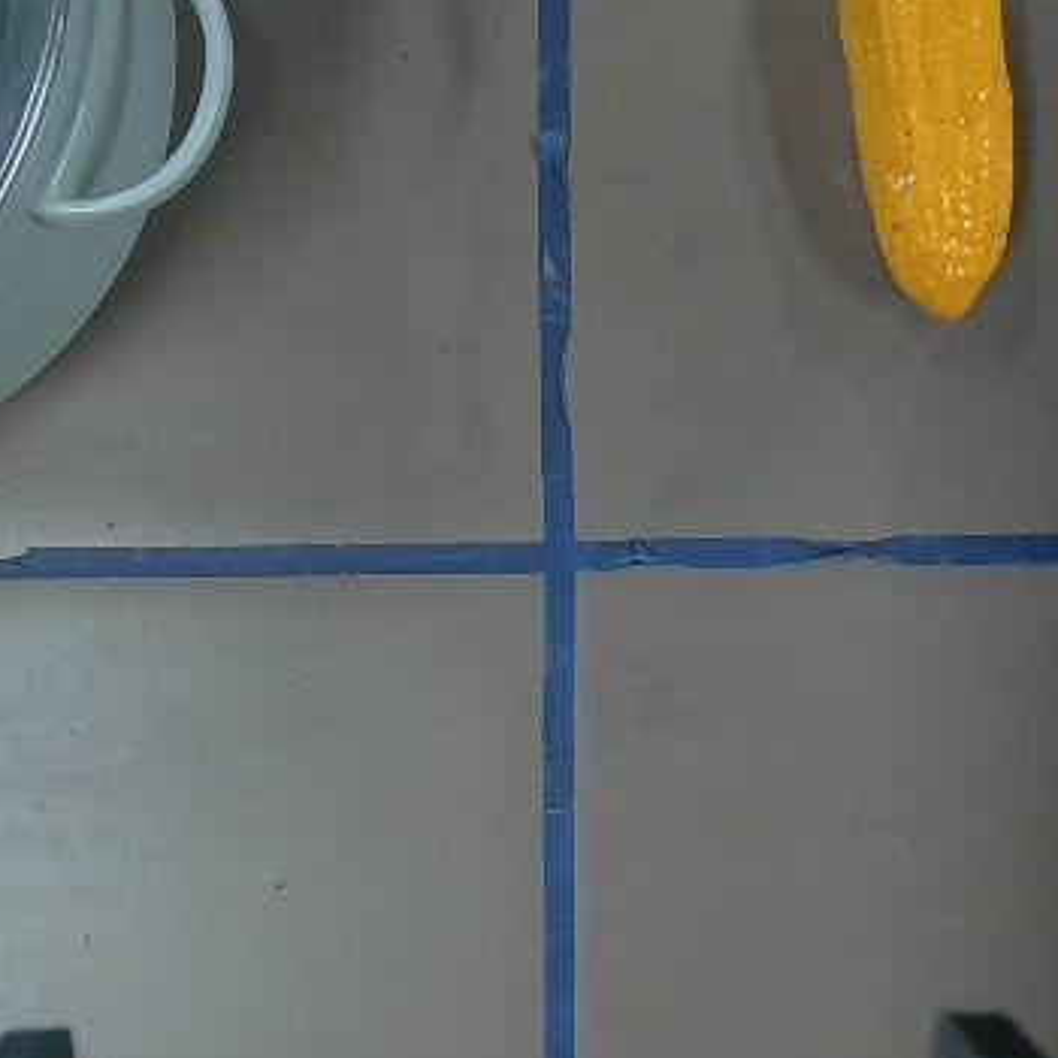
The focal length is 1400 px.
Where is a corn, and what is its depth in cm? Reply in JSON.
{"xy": [923, 71], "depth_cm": 40.6}
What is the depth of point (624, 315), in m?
0.448
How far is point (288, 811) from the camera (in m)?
0.465
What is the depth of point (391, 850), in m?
0.465
